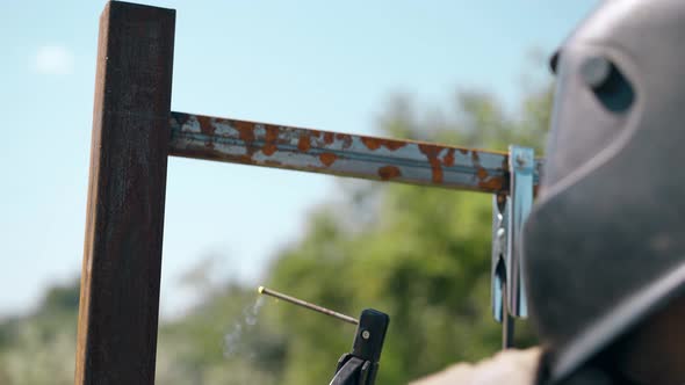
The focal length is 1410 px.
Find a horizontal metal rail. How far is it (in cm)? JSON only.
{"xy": [340, 154], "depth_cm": 127.8}
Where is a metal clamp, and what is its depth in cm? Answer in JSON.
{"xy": [510, 242], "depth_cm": 137.4}
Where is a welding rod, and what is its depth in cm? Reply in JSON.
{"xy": [307, 305], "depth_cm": 120.7}
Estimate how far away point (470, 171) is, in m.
1.357
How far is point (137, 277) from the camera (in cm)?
116.1
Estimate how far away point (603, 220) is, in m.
0.850
